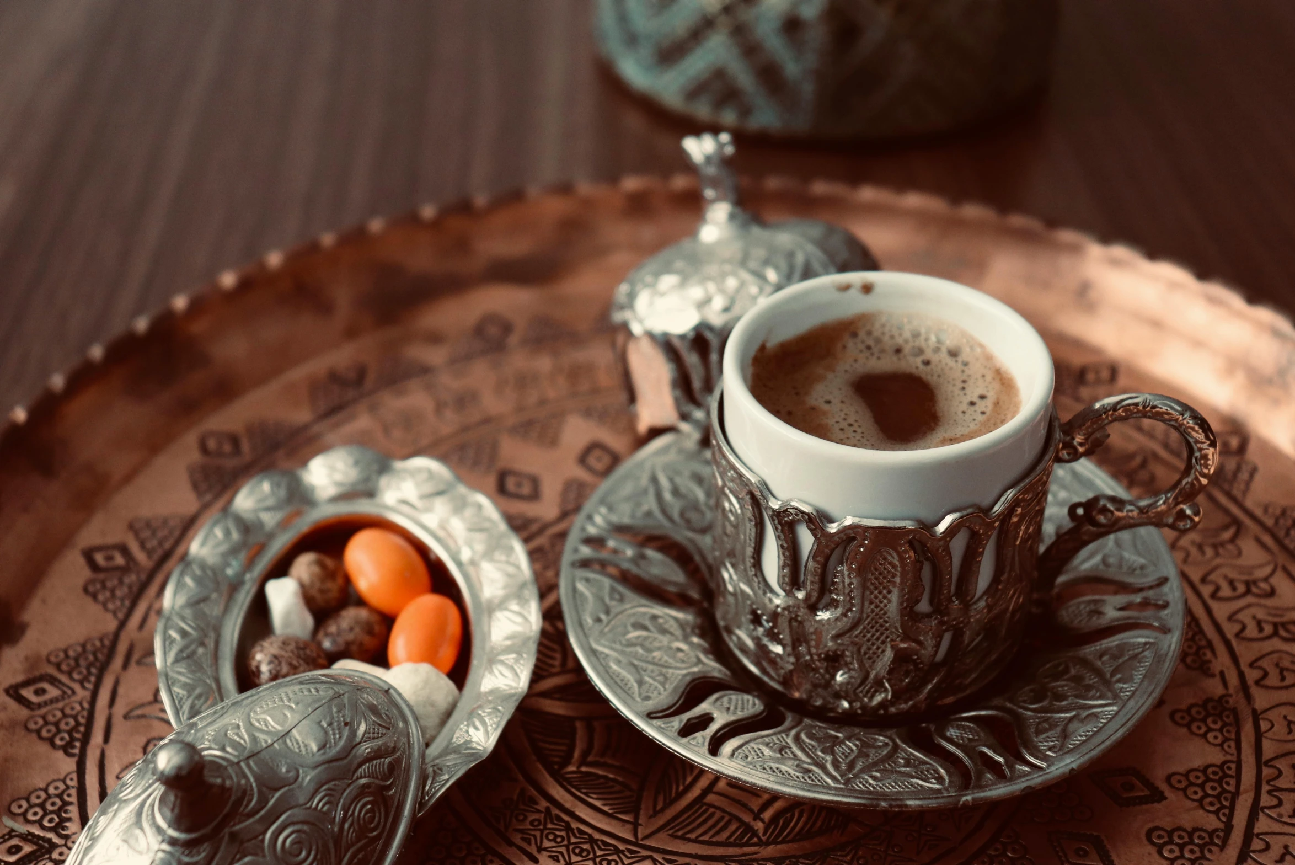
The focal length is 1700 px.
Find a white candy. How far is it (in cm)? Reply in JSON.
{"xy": [416, 692], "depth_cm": 32.5}
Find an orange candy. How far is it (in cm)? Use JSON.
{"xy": [385, 570], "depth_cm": 35.1}
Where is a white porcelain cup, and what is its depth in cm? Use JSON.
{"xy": [904, 521], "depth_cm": 29.9}
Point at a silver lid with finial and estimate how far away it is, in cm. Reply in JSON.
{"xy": [712, 288], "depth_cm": 38.4}
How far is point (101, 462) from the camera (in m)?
0.40
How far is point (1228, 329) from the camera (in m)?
0.41
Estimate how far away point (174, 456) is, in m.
0.41
